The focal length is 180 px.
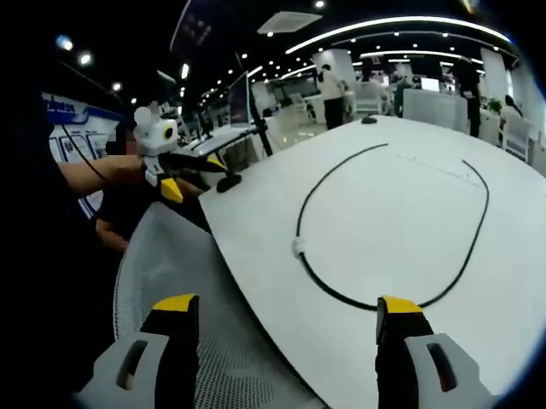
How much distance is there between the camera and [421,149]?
0.47 m

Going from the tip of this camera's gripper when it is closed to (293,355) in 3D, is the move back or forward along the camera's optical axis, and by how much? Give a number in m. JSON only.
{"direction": "forward", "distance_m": 0.049}

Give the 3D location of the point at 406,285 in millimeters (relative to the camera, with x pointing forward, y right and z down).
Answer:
(197, 180, 105)

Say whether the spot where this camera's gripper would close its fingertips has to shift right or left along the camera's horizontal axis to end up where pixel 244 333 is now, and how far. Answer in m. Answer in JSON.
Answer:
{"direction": "left", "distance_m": 0.057}

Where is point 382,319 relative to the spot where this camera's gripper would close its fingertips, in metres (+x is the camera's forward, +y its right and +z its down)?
(-0.053, 0.050, -0.004)

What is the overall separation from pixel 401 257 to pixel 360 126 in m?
0.80

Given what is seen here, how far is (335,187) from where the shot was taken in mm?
437

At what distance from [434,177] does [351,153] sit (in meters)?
0.30

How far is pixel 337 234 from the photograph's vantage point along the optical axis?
318 millimetres

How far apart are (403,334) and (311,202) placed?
375 millimetres

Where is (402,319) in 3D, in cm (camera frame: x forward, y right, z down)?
(6.4, 6.2, 5.5)

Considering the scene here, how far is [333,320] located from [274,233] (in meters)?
0.21

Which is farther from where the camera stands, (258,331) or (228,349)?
(258,331)

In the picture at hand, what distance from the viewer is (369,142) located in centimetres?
60.6

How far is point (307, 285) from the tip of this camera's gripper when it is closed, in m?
0.14

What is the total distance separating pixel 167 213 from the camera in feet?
1.22

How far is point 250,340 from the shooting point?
0.21m

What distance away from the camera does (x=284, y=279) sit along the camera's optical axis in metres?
0.28

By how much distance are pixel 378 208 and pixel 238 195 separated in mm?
406

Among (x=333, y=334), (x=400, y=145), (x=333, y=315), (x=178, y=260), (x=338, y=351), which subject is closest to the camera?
(x=338, y=351)

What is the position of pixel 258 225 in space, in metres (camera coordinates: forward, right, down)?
(0.409, -0.052, 0.031)

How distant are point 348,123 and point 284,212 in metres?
0.78

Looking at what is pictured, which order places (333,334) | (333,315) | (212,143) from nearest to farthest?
(333,334) < (333,315) < (212,143)

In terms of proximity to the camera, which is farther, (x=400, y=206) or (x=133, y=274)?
(x=400, y=206)

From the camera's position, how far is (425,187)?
330 millimetres

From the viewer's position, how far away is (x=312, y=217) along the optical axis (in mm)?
377

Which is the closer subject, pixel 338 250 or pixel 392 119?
pixel 338 250
